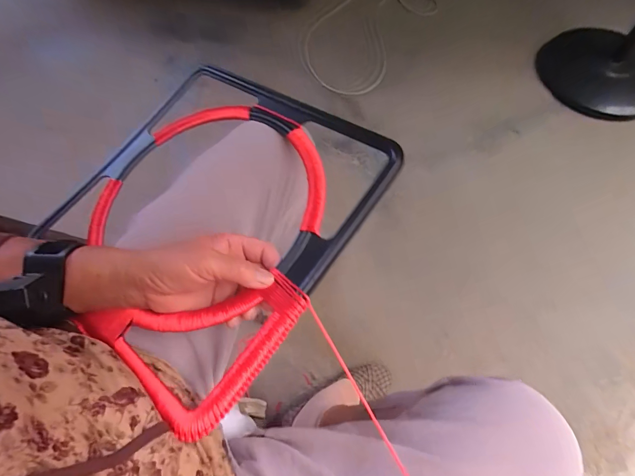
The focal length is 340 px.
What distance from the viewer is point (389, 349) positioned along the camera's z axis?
903 millimetres

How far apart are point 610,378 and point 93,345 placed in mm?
967

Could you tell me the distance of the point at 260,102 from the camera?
1.433 feet

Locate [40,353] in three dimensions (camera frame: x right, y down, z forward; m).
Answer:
(-0.187, 0.078, 0.229)

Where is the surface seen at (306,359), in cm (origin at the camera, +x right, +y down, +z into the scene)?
(-2.5, 28.9, 80.2)

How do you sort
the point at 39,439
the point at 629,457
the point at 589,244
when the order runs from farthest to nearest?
the point at 589,244
the point at 629,457
the point at 39,439

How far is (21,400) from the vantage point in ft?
0.642

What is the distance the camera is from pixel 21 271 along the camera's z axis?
293 mm

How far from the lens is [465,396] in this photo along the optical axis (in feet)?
1.095

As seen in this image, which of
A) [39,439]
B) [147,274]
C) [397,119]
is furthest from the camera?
[397,119]

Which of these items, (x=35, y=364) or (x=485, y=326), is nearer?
(x=35, y=364)

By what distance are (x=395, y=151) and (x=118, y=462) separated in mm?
338

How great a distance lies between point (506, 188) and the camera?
0.865m

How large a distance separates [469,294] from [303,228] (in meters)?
0.668

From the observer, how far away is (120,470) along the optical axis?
0.222 metres

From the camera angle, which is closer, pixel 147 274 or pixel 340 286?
pixel 147 274

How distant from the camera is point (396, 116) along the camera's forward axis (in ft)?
4.445

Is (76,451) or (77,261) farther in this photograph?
(77,261)

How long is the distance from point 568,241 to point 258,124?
0.826 metres

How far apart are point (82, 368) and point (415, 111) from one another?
1.384 meters

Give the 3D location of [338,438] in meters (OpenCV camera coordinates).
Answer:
(0.020, 0.197, 0.331)

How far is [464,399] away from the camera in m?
0.330

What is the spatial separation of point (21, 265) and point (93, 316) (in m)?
0.074
